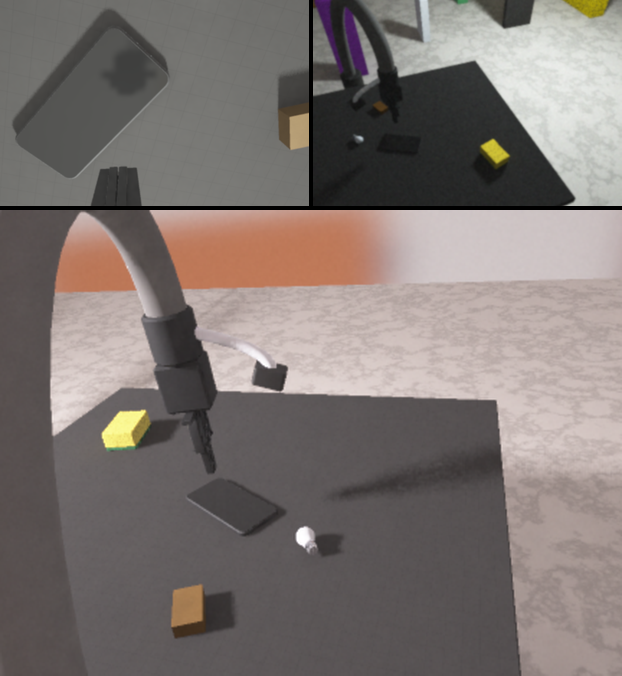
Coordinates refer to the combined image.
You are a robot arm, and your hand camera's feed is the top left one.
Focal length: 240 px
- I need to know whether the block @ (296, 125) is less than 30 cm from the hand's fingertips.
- Yes
